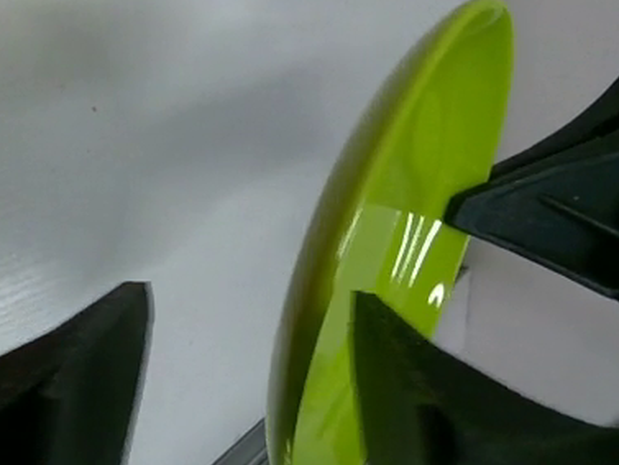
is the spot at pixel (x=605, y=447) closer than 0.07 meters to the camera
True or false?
True.
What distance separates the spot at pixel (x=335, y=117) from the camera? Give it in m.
Approx. 0.565 meters.
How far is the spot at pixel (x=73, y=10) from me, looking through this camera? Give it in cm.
Approx. 31.6 centimeters.
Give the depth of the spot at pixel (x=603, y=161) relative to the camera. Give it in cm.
Approx. 24.6 centimeters.
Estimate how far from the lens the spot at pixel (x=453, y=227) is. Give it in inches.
Approx. 9.8 inches.
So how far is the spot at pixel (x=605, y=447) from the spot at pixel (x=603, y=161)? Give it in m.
Approx. 0.233 meters.
